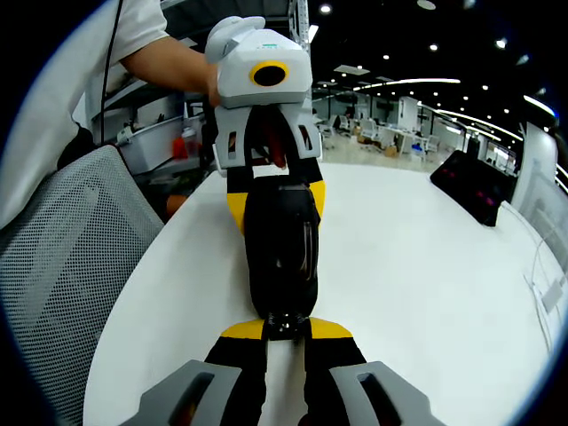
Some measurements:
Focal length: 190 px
Prompt: Estimate how far from the lens the hook at pixel (286, 324) is. A rough figure will do. Use a full sentence.
Response: In this image, the depth of the hook at pixel (286, 324) is roughly 10 centimetres.

Prompt: Say the depth of point (329, 83). A rough figure will do. Tell me briefly.
Response: The distance from the camera to point (329, 83) is 415 centimetres.

Prompt: Answer this for the image: point (351, 85) closer to the camera than point (423, 327)?
Response: no

Prompt: If I'm looking through this camera, how far away is the case at pixel (282, 240)? A rough figure will do. Use a full sentence.
Response: The range from the camera to the case at pixel (282, 240) is 11 centimetres.

Prompt: Give me the difference in range between point (383, 134) and point (129, 218), the first being farther. A rough figure will do. Use a full sentence.
Response: The depth of point (383, 134) minus the depth of point (129, 218) comes out to 311 centimetres.

